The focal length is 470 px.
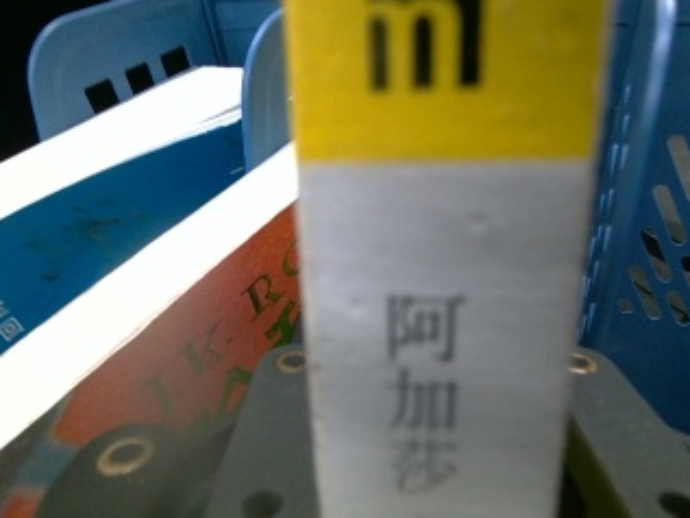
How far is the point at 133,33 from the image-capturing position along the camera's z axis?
176 millimetres

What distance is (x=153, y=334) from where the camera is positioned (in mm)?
84

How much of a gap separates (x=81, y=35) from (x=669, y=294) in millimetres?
242

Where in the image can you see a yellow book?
(449, 268)

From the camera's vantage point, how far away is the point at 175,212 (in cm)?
15.0

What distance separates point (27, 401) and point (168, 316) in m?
0.024

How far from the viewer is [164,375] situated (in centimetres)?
7.8

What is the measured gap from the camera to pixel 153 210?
14.5 cm

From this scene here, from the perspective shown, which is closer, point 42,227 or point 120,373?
point 120,373

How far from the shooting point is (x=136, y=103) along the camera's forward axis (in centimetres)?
17.6

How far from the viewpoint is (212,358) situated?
82 millimetres

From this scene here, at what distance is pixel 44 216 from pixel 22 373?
0.200 feet

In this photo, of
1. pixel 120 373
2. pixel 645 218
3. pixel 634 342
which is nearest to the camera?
pixel 120 373

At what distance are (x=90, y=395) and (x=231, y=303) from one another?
36 millimetres

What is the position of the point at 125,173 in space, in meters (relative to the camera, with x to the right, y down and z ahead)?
(-0.062, -0.024, 0.135)

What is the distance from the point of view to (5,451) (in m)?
0.067

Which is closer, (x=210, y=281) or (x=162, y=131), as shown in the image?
(x=210, y=281)

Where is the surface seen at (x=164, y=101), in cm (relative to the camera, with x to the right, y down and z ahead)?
(-6.5, -5.7, 17.3)
